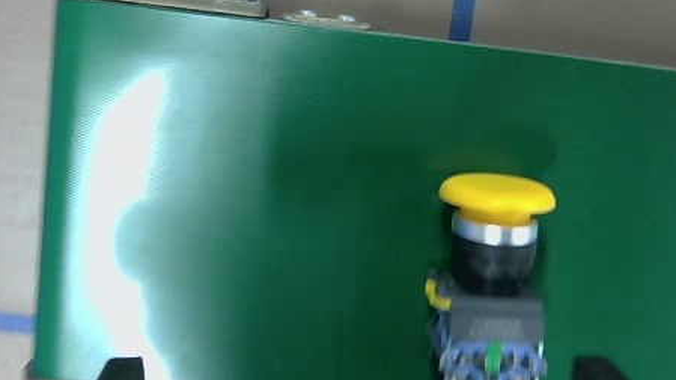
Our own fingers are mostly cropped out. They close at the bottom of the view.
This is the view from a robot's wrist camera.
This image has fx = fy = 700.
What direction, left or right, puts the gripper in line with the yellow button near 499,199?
Right.

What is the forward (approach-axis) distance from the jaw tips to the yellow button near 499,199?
Approximately 9.7 centimetres.

